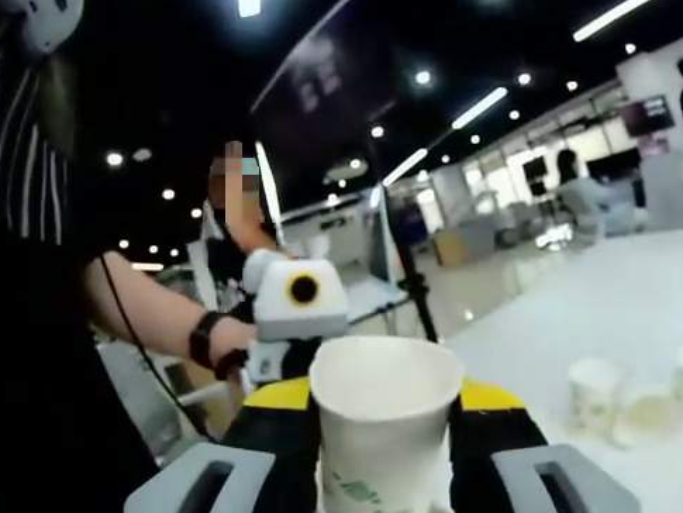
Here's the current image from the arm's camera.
lens-to-point (x=540, y=69) distance = 3.05 m.
3D distance between point (x=255, y=44) and point (x=445, y=185) = 4.46 m.
spatial distance point (x=494, y=240) to point (x=540, y=69) = 3.11 m.
farther item, point (x=575, y=76) vs point (x=255, y=44) = Point (x=575, y=76).
